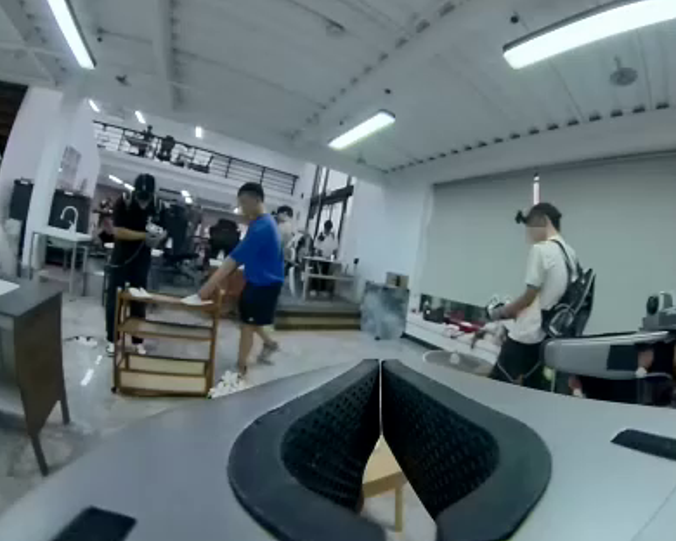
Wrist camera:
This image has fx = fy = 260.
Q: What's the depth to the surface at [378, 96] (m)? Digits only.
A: 2.39
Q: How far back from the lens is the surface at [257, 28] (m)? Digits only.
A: 1.63
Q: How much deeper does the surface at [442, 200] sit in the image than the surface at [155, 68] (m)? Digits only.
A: 1.65
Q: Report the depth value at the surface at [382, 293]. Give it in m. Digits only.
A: 3.88
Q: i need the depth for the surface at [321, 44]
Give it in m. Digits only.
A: 1.75
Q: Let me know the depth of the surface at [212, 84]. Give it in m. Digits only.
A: 2.56
